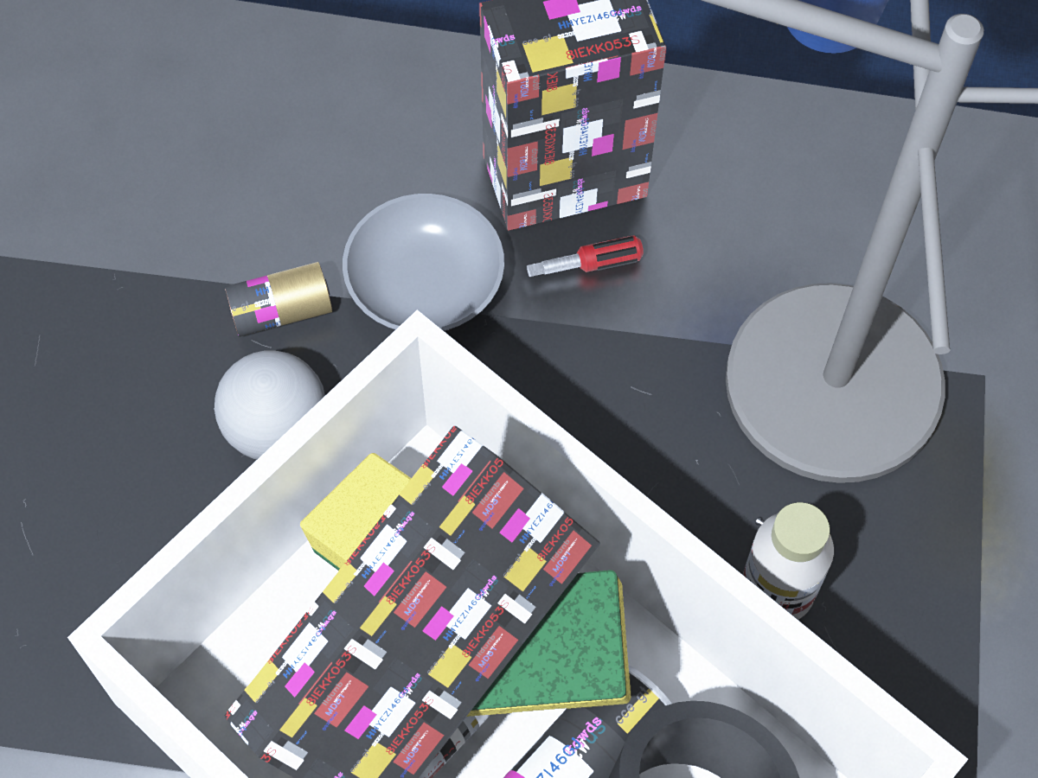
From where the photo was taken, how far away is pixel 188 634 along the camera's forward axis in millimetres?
1001

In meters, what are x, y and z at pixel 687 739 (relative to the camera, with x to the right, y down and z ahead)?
(0.090, 0.187, 0.938)

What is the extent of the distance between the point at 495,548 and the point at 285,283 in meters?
0.312

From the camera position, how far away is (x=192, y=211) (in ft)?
3.821

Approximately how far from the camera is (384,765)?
2.846 feet

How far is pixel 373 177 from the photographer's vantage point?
1177 mm

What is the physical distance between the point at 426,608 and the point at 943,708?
1.127 ft

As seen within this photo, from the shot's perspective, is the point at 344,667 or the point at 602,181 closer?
the point at 344,667

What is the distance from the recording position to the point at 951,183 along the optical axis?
1177mm

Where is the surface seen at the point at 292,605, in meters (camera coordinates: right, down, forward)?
(-0.133, 0.128, 1.038)

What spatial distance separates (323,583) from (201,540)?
12.9 centimetres

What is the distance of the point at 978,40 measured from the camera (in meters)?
0.783

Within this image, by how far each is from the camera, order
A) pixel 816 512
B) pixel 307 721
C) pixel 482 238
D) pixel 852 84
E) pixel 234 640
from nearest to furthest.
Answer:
pixel 307 721
pixel 816 512
pixel 234 640
pixel 482 238
pixel 852 84

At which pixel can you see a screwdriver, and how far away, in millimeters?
(594, 257), 1131 millimeters

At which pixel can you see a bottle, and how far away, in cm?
(791, 557), 96.2 cm

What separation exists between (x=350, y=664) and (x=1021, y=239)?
1.873 ft

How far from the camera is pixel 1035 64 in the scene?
2.124 m

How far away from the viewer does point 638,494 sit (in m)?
0.943

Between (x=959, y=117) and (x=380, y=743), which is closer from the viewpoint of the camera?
(x=380, y=743)
